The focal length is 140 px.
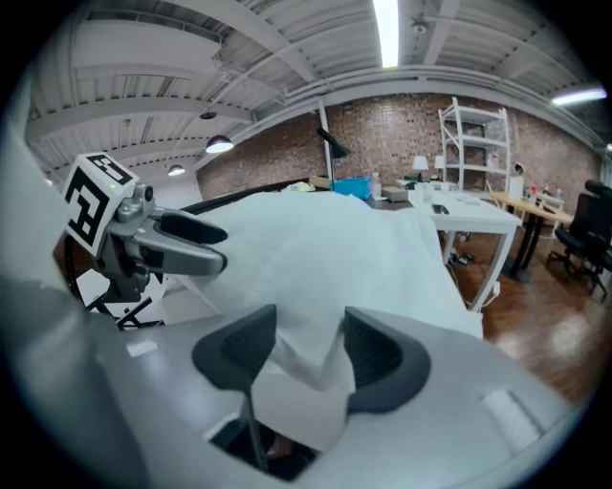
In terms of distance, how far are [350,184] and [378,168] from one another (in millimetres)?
1907

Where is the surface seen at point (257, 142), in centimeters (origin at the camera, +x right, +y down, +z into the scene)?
(-128.8, -246.0, 321.6)

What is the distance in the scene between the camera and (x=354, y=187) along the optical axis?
1.016 metres

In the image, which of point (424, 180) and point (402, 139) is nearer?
point (424, 180)

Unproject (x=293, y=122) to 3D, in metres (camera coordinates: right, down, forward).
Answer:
(-0.319, -2.535, 2.661)

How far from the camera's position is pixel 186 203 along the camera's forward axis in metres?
4.711

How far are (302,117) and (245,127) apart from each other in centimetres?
177.3

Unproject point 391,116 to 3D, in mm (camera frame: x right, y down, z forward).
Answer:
(1481, -2154, 1863)

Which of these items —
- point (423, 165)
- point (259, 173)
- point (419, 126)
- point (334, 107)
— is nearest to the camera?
point (423, 165)

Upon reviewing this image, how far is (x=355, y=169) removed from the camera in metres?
2.570

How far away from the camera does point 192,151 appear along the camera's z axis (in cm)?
399.3

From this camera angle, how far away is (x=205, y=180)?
481.0cm

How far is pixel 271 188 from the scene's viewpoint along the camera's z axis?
58.85 inches

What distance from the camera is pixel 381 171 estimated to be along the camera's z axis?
2.371m

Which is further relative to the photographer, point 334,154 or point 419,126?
point 419,126

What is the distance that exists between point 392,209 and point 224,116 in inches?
142.01

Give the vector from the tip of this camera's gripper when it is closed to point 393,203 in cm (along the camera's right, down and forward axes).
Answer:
(53.7, -26.3, 69.4)

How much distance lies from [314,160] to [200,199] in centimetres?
531.1

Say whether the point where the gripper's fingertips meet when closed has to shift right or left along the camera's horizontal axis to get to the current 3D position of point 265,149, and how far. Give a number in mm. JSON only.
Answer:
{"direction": "left", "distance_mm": 1053}

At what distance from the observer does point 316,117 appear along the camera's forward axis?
7.996 feet

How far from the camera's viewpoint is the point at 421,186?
0.801m

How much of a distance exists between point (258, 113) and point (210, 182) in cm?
320.1

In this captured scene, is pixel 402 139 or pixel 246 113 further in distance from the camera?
pixel 246 113

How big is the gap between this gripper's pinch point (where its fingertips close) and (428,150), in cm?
315.0

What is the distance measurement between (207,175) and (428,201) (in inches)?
252.74

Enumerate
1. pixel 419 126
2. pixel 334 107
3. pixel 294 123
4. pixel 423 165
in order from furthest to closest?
pixel 294 123, pixel 334 107, pixel 419 126, pixel 423 165
